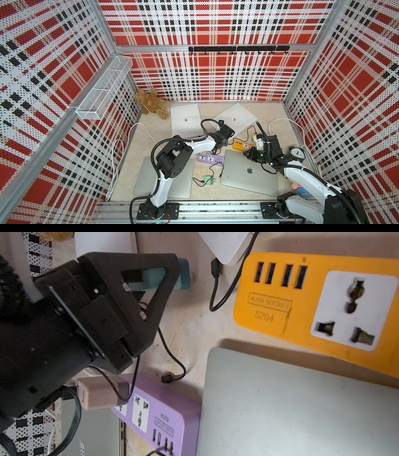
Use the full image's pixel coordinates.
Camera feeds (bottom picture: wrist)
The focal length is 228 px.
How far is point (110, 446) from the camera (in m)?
0.362
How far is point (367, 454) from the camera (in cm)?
13.0
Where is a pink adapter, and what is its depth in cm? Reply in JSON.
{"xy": [101, 392], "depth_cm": 25.1}
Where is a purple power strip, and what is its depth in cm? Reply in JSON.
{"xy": [164, 422], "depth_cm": 22.9}
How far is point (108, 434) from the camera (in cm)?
36.4
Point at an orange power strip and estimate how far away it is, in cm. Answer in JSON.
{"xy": [397, 317], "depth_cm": 10.7}
